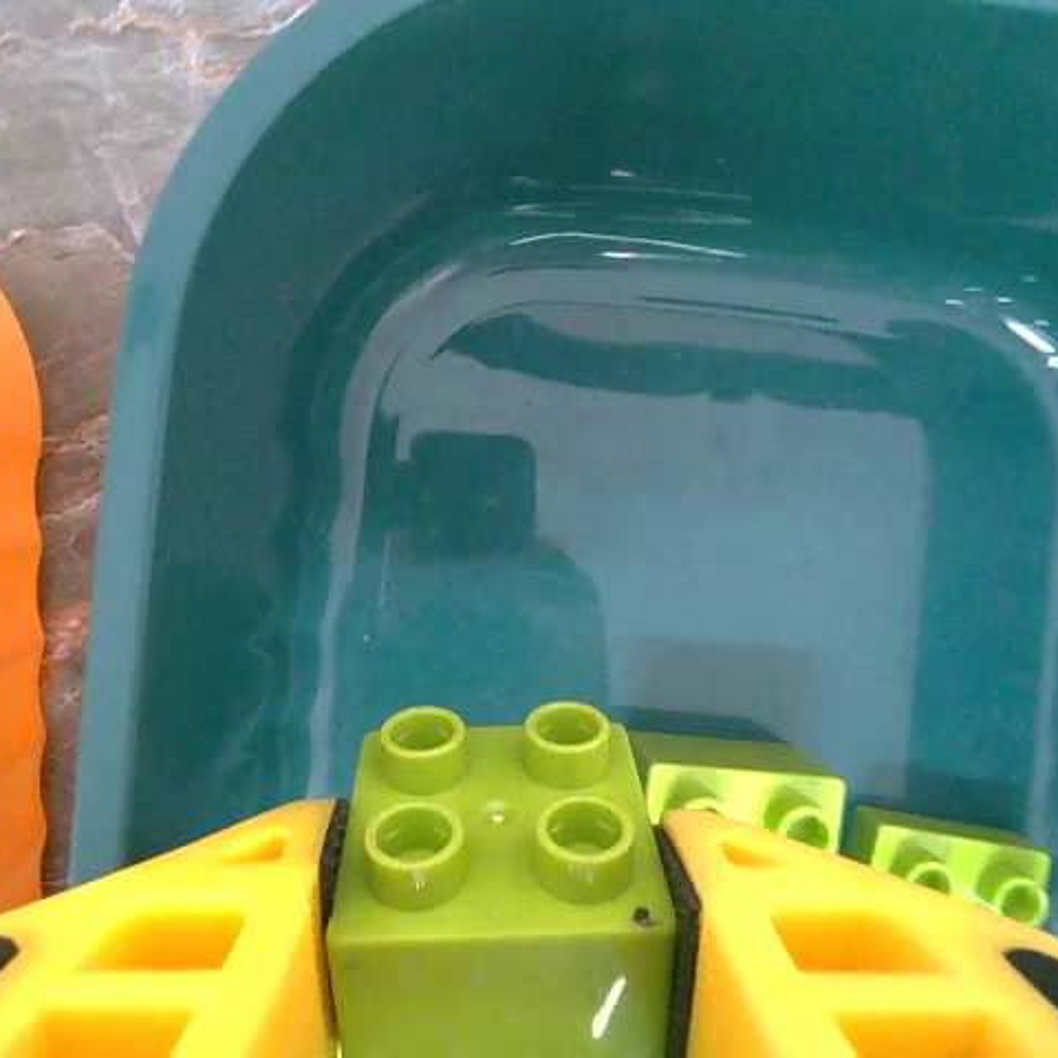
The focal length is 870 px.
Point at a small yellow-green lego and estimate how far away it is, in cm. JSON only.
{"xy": [981, 865], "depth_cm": 14.5}
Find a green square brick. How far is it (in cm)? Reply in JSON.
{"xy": [501, 926], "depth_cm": 7.3}
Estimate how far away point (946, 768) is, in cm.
15.4
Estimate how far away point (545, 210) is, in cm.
13.6
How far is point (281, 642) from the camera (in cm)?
14.4
